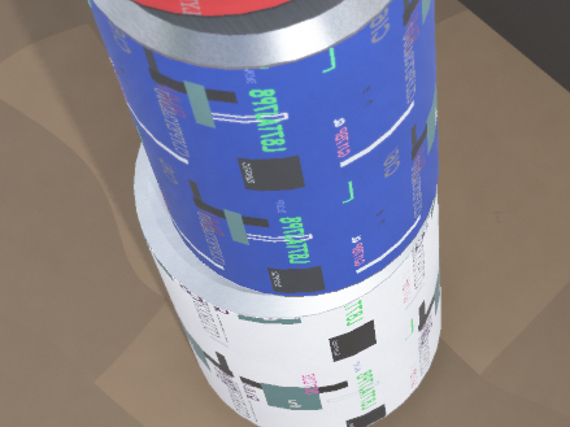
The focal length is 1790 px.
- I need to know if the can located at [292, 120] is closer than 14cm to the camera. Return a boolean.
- False
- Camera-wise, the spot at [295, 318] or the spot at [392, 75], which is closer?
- The spot at [392, 75].
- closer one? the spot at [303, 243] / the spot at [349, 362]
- The spot at [303, 243].
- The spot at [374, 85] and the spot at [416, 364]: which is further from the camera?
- The spot at [416, 364].
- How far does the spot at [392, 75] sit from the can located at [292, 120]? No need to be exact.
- 2cm.
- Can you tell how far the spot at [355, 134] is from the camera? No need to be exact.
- 35cm.
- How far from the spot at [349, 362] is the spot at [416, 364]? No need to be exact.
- 4cm.
